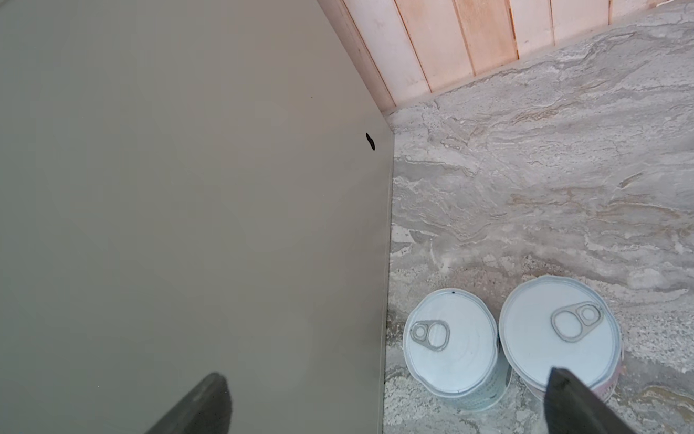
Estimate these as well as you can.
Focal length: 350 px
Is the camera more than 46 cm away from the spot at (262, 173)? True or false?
False.

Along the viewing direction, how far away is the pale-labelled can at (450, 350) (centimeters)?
26.7 cm.

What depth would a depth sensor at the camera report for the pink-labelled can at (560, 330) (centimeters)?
23.3 cm.

